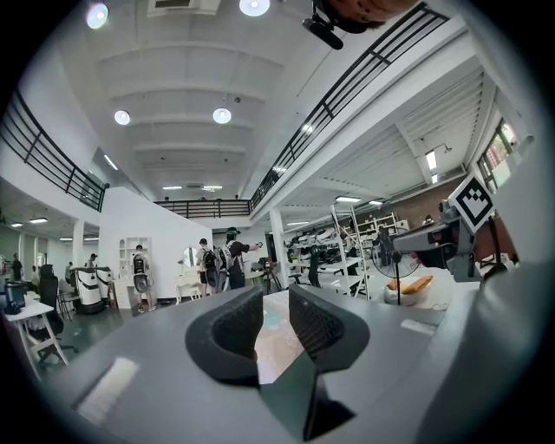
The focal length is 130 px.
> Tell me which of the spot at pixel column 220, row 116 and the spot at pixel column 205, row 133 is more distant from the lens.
spot at pixel column 205, row 133
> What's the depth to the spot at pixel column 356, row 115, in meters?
1.31
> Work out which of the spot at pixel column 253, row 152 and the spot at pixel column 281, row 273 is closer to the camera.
spot at pixel column 281, row 273
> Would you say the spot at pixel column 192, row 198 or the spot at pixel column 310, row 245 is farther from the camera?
spot at pixel column 192, row 198
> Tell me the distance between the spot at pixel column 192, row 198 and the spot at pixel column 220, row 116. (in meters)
6.72
